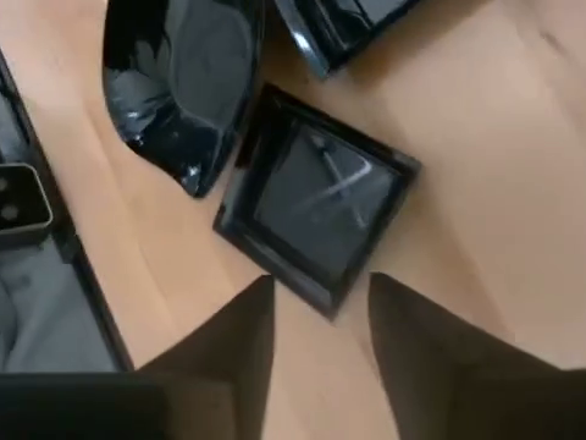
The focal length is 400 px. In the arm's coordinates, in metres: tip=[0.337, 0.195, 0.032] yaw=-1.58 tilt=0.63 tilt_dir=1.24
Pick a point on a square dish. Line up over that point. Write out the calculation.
Square dish: at (315, 214)
Going straight down, the gripper lands at: (369, 266)
Gap right in the picture ~ -0.021 m
Gap up in the picture ~ 0.016 m
Picture right, in the arm's axes = (cos(yaw), sin(yaw)) = (cos(-1.58), sin(-1.58)) = (-0.009, -1.000)
Picture up, in the arm's axes = (-sin(yaw), cos(yaw)) = (1.000, -0.009)
Move = gap right * picture right + gap up * picture up = -0.021 * (-0.009, -1.000) + 0.016 * (1.000, -0.009) = (0.016, 0.021) m
New position = tip + move = (0.337, 0.195) + (0.016, 0.021) = (0.353, 0.216) m
Length of the move = sqrt(0.016**2 + 0.021**2) = 0.026 m
Already lined up (within 0.02 m)? 0.026 >= 0.02, so no
